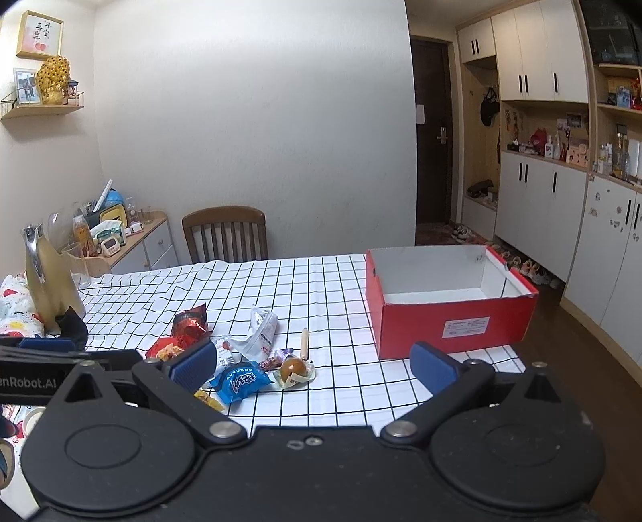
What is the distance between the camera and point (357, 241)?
1.405 meters

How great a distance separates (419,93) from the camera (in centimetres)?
233.6

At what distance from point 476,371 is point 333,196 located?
1.282 meters

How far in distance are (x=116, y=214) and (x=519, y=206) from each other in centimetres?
250.0

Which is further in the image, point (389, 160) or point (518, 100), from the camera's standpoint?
point (518, 100)

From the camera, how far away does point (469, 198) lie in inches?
100.24

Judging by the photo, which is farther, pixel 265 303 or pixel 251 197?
pixel 251 197

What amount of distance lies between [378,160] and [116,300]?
114.6 cm

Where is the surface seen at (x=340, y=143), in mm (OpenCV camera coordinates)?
(108, -560, 1201)

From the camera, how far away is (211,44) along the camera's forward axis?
3.094 feet

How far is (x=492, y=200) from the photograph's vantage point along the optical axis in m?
2.223

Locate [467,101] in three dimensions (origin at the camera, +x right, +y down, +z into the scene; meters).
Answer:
(1.437, -1.633, 2.215)

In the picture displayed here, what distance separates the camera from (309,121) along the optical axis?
114.6 cm

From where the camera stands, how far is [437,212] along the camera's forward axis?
2.864 metres

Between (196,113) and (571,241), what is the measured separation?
2.172 m

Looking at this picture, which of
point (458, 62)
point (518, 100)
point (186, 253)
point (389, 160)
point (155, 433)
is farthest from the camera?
point (458, 62)

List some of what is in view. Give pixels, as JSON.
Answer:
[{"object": "yellowish jug", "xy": [44, 281]}]

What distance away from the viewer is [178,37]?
2.952 feet
